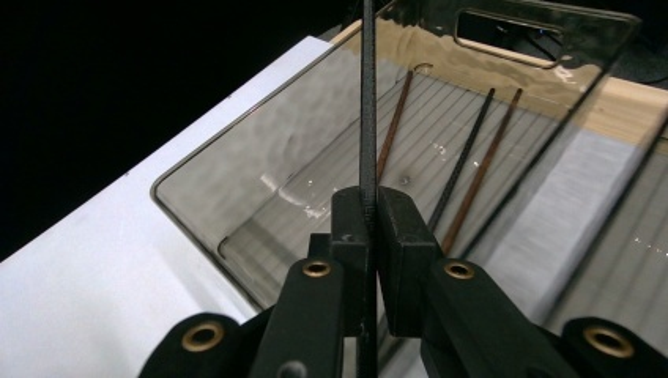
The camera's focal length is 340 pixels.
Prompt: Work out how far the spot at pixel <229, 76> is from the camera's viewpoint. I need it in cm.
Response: roughly 54.6 centimetres

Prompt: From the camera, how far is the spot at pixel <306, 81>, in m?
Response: roughly 0.239 metres

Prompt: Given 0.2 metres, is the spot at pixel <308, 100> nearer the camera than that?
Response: no

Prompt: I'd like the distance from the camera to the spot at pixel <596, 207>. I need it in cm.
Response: roughly 21.2 centimetres

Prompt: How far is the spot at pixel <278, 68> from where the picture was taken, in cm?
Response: roughly 37.4 centimetres

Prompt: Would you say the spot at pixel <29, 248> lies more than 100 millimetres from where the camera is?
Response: yes

